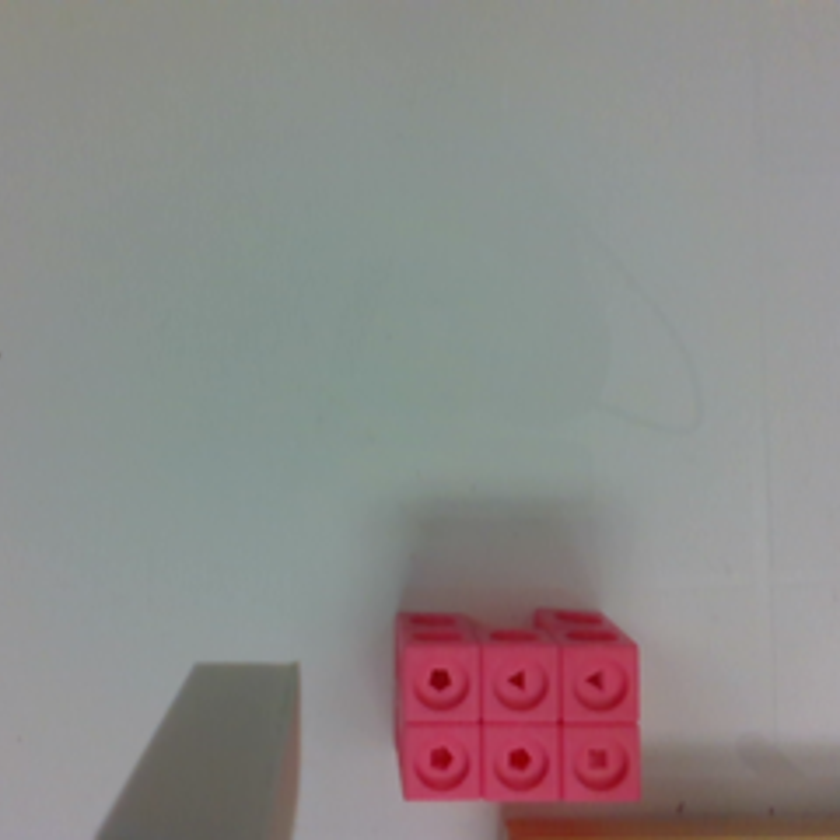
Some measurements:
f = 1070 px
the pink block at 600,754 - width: 2 centimeters.
